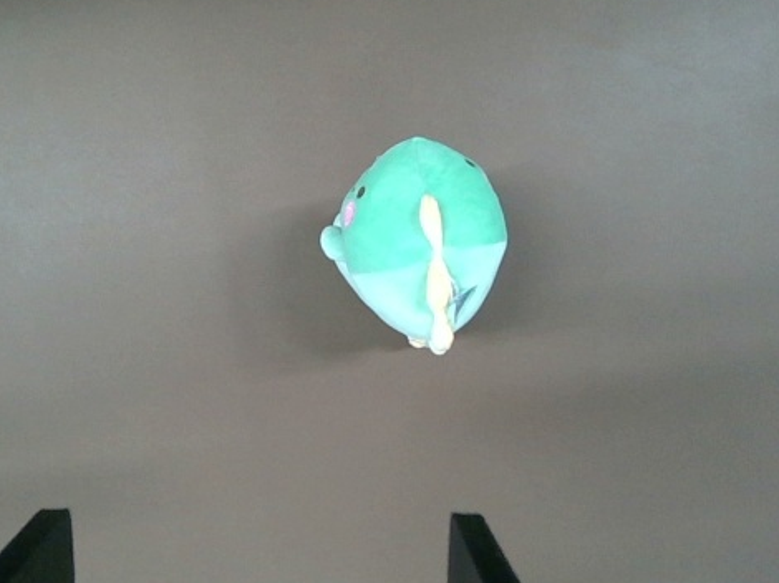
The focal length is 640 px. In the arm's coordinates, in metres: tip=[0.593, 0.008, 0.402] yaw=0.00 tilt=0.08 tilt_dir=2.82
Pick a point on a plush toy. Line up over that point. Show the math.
Plush toy: pixel (416, 236)
Where the gripper would land: (329, 322)
Error right in the image ≈ 0.059 m
Error up in the image ≈ 0.075 m
Image right, in the arm's axes = (cos(yaw), sin(yaw)) = (cos(0.00), sin(0.00)) = (1.000, 0.000)
Image up, in the arm's axes = (-sin(yaw), cos(yaw)) = (0.000, 1.000)
Move = error right × image right + error up × image up = 0.059 × (1.000, 0.000) + 0.075 × (0.000, 1.000) = (0.059, 0.075) m
Target = tip + move = (0.593, 0.008) + (0.059, 0.075) = (0.652, 0.083) m
Length of the move = √(0.059² + 0.075²) = 0.095 m
Lined up before the move (within 0.02 m)? 0.095 ≥ 0.02, so no
